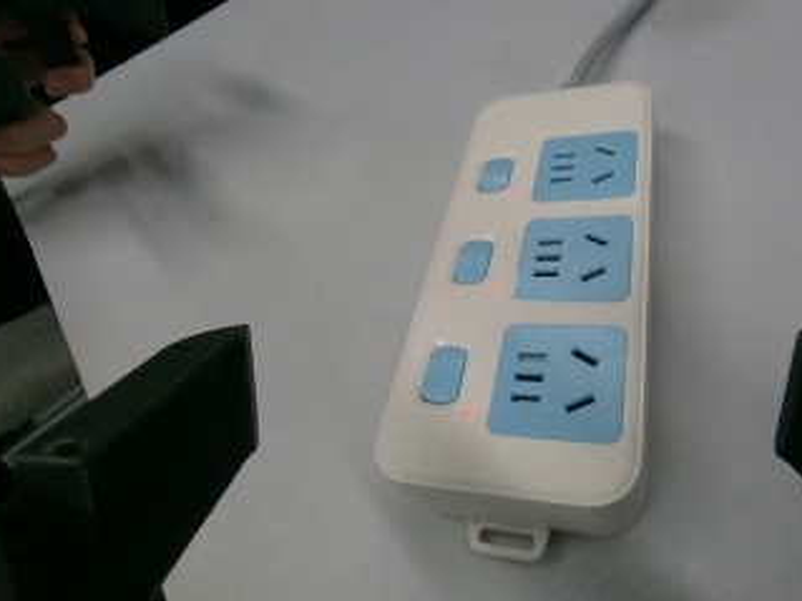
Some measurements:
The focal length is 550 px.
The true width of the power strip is 6.9 cm.
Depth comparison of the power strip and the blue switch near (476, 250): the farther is the blue switch.
